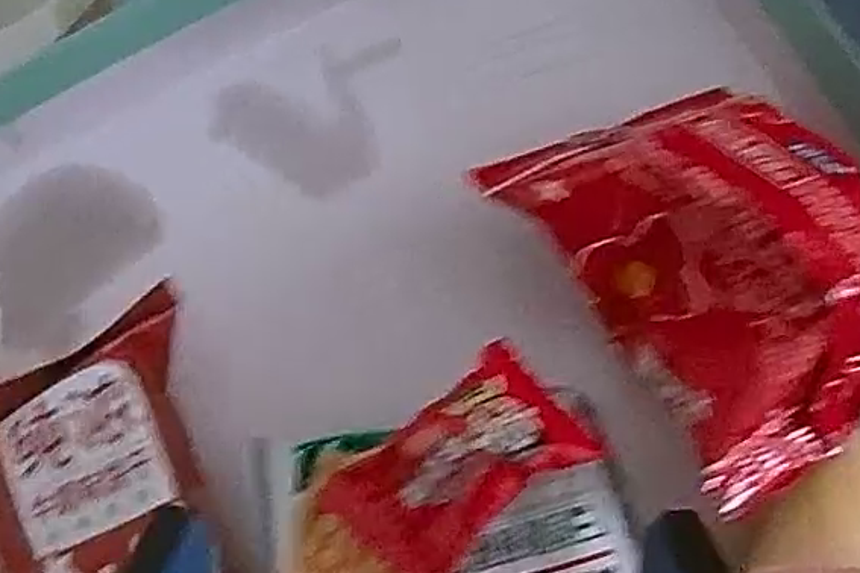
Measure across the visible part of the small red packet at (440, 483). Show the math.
True size ≈ 4.2 cm
Edges: (358, 555), (549, 391)
Size in pixels = √((549 − 358)² + (555 − 391)²) = 252 px
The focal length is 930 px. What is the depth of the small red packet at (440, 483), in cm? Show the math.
Depth = focal length × true size / size in pixels = 930 × 4.2 / 252 = 15.5 cm
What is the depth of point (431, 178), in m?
0.208
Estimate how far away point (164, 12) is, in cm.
20.6
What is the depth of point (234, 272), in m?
0.207
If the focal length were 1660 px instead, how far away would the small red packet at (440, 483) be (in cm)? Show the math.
Depth = focal length × true size / size in pixels = 1660 × 4.2 / 252 = 27.7 cm
